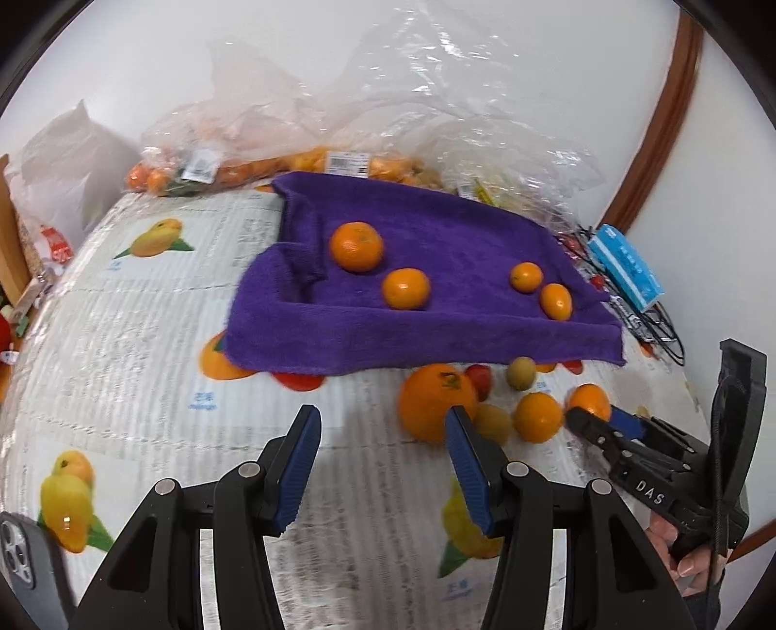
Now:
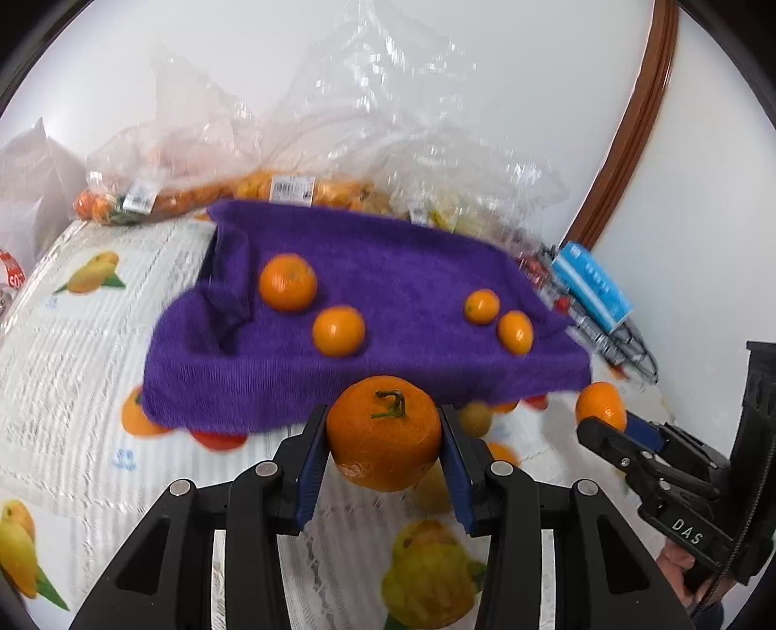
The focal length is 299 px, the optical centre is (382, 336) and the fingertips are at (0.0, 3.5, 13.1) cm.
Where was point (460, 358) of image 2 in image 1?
[509, 319]
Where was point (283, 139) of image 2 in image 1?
[342, 118]
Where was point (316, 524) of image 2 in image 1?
[389, 454]
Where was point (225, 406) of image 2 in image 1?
[307, 350]
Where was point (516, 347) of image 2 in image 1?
[556, 314]
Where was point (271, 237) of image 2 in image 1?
[335, 206]
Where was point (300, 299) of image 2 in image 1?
[370, 260]
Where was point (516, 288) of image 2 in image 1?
[556, 263]
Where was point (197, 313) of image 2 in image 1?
[282, 267]
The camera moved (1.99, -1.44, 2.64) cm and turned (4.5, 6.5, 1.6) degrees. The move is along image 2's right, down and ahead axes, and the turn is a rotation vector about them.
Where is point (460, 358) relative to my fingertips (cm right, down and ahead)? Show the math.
In image 1: (509, 319)
Lens distortion: too large to triangulate
Depth: about 18.3 cm
Right of the camera = (x - centre x) * depth / focal length = (460 - 382) * 18.3 / 299 = 4.8 cm
Down from the camera = (y - centre y) * depth / focal length = (358 - 336) * 18.3 / 299 = 1.3 cm
Offset = (right, down, depth) - fingertips = (4.8, 1.3, 18.3) - (0.0, 3.5, 13.1) = (4.8, -2.2, 5.2) cm
Would closing now pinch that exact spot? no
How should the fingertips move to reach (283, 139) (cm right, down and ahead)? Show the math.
In image 1: (342, 118)
Lens distortion: too large to triangulate
Depth: about 22.8 cm
Right of the camera: about -9.5 cm
Down from the camera: about -18.9 cm
Offset = (right, down, depth) - fingertips = (-9.5, -18.9, 22.8) - (0.0, 3.5, 13.1) = (-9.5, -22.4, 9.7) cm
Would closing now pinch that exact spot? no
